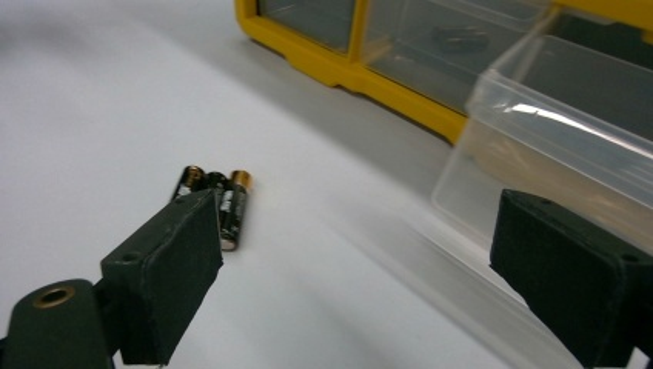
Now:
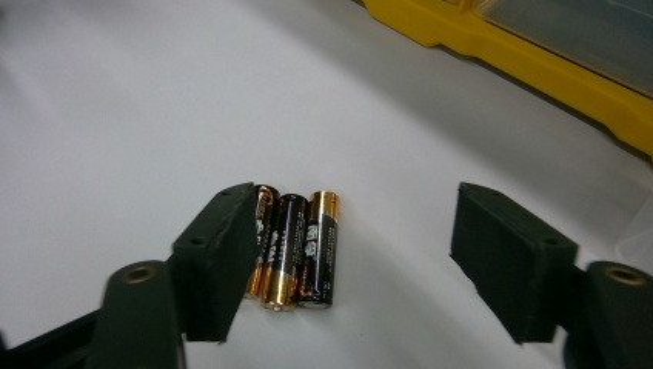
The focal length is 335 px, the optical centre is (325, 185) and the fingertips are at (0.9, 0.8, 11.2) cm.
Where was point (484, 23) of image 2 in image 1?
[366, 70]
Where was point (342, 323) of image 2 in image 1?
[247, 260]
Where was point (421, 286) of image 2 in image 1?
[310, 236]
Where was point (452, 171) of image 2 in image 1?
[339, 164]
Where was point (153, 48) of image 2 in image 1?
[111, 78]
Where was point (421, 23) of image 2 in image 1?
[324, 70]
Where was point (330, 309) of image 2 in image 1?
[237, 251]
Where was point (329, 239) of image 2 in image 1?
[240, 200]
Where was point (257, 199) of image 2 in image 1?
[188, 175]
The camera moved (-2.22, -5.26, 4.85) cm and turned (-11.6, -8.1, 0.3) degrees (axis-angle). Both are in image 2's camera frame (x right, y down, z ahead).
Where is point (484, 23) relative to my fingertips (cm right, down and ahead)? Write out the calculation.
Match in image 1: (366, 70)
Lens distortion: small
Without the rotation = (366, 70) rotated by (11.6, 8.1, -0.3) degrees = (421, -18)
Parallax in x = 421 − 484 = -63 px
Pixels from centre = 421 − 325 = 96 px
Depth = (focal length × move right − pixels from centre × move ahead) / parallax = (335 × (-2.22) − 96 × 4.85) / (-63) = (-743.7 − 465.6) / (-63) = -1209.3 / (-63) = 19.2 cm
Right of the camera = (x − centre x) × depth / focal length = (484 − 325) × 19.2 / 335 = 9.1 cm
Down from the camera = (y − centre y) × depth / focal length = (23 − 185) × 19.2 / 335 = -9.3 cm
Offset = (right, down, depth) − fingertips = (9.1, -9.3, 19.2) − (0.9, 0.8, 11.2) = (8.2, -10.1, 8.0) cm
Between the fingers? no
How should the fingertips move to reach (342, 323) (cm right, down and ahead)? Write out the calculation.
Match in image 1: (247, 260)
Lens distortion: small
Without the rotation = (247, 260) rotated by (11.6, 8.1, -0.3) degrees = (297, 190)
Parallax in y = 190 − 323 = -133 px
Pixels from centre = 190 − 185 = 5 px
Depth = (focal length × move down − pixels from centre × move ahead) / parallax = (335 × (-5.26) − 5 × 4.85) / (-133) = (-1762.1 − 24.25) / (-133) = -1786.35 / (-133) = 13.4 cm
Right of the camera = (x − centre x) × depth / focal length = (342 − 325) × 13.4 / 335 = 0.7 cm
Down from the camera = (y − centre y) × depth / focal length = (323 − 185) × 13.4 / 335 = 5.5 cm
Offset = (right, down, depth) − fingertips = (0.7, 5.5, 13.4) − (0.9, 0.8, 11.2) = (-0.2, 4.7, 2.2) cm
Between the fingers? no
